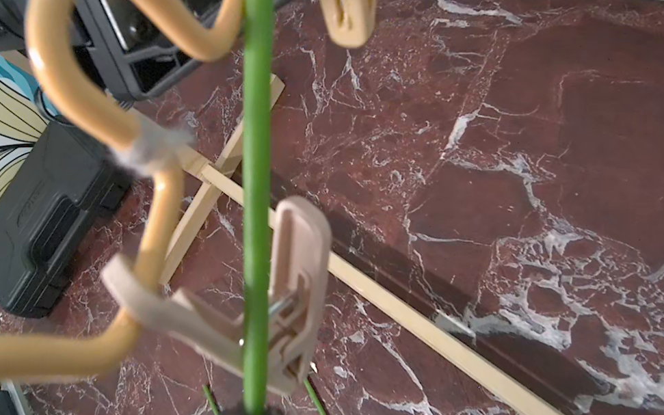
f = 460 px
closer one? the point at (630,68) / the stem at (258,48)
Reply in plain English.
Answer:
Of the point at (630,68) and the stem at (258,48), the one in front from the camera's view is the stem at (258,48).
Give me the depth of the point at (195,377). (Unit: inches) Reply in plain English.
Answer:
In this image, the depth of the point at (195,377) is roughly 19.1 inches.
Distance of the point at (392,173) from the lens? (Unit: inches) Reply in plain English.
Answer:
The camera is separated from the point at (392,173) by 18.6 inches.
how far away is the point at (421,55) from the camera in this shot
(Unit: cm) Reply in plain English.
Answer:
The depth of the point at (421,55) is 50.1 centimetres.
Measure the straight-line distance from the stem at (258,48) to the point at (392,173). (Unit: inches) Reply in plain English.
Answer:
The Euclidean distance from the stem at (258,48) to the point at (392,173) measures 16.0 inches.
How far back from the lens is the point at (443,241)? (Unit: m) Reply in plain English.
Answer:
The distance between the lens and the point at (443,241) is 0.434 metres.
